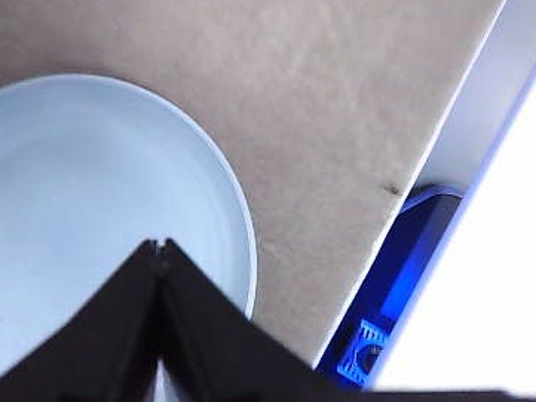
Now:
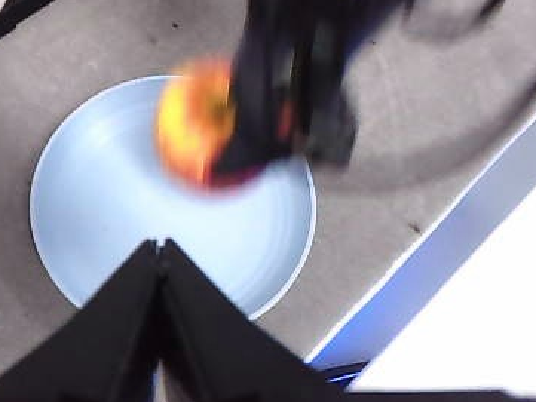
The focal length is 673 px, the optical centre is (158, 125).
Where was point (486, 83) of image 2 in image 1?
out of view
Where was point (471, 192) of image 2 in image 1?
[457, 109]
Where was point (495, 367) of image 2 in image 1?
[532, 349]
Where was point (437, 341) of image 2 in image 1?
[451, 335]
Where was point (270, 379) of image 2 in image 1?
on the gripper
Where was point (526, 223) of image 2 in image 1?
out of view
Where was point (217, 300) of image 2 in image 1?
on the gripper
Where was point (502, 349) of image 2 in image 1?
out of view
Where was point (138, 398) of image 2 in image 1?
on the gripper
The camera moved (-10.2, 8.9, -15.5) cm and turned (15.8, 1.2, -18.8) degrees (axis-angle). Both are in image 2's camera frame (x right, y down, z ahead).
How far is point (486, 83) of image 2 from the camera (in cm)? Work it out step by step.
In image 1: out of view, so can't triangulate
Depth by eye ≈ 54.3 cm
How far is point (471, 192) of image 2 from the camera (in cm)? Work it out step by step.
In image 1: (457, 109)
Lens distortion: small
Corrected for the turn = (457, 109) rotated by (-15.8, -1.2, 18.8) degrees = (413, 395)
Disparity in y = 395 - 192 = 203 px
Pixels from centre = 395 - 125 = 270 px
Depth = (focal length · move down - pixels from centre · move ahead) / disparity = (673 · 8.9 - 270 · (-15.5)) / 203 = (5989.7 - (-4185)) / 203 = 10174.7 / 203 = 50.1 cm
